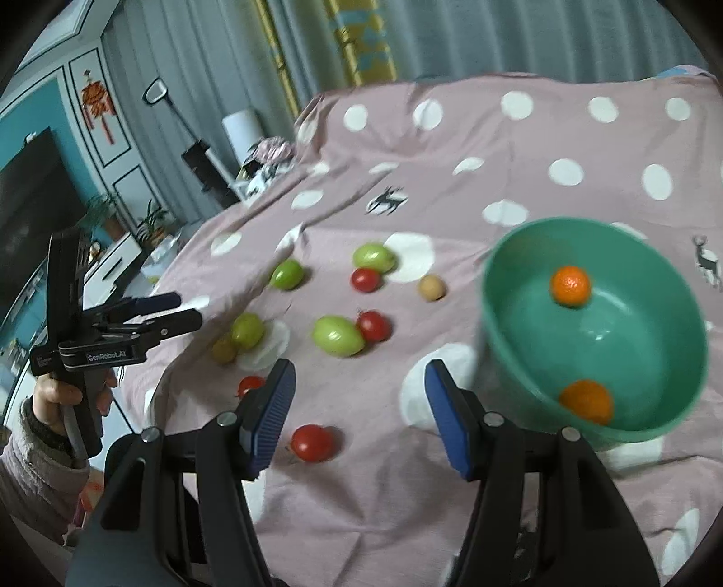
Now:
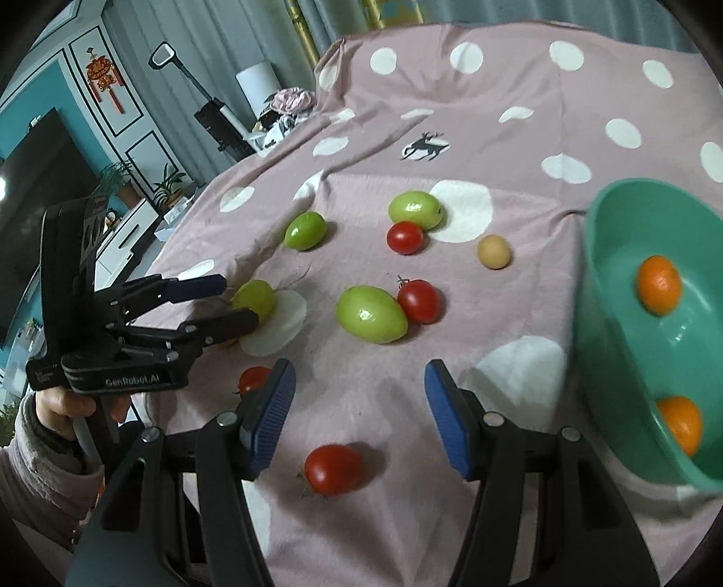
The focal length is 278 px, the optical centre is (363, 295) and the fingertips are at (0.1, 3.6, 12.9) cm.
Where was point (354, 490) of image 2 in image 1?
[328, 459]
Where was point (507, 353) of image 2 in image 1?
[433, 357]
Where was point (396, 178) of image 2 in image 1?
[360, 231]
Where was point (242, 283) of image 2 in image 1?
[237, 316]
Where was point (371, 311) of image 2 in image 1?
[337, 333]
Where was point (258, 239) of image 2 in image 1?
[250, 280]
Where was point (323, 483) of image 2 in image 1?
[305, 452]
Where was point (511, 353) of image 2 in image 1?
[436, 357]
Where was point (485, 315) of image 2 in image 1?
[421, 333]
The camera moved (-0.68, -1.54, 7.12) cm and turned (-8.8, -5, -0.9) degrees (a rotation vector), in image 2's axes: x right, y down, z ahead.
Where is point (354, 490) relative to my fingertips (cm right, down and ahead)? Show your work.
Match in image 1: (328, 459)
Lens distortion: too large to triangulate
Depth by eye ≈ 12.8 cm
Right of the camera ≈ -0.5 cm
Down from the camera ≈ 11.0 cm
From the fingertips = (right, down, depth) − fingertips = (-0.5, 11.0, 12.8) − (0.1, 3.6, 12.9) = (-0.6, 7.4, -0.1) cm
Between the fingers? no
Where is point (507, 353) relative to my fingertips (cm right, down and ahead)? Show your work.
Match in image 1: (433, 357)
Lens distortion: too large to triangulate
Depth by eye ≈ 13.9 cm
Right of the camera ≈ 8.1 cm
Down from the camera ≈ 3.3 cm
From the fingertips = (right, down, depth) − fingertips = (8.1, 3.3, 13.9) − (0.1, 3.6, 12.9) = (8.0, -0.3, 1.0) cm
Between the fingers? no
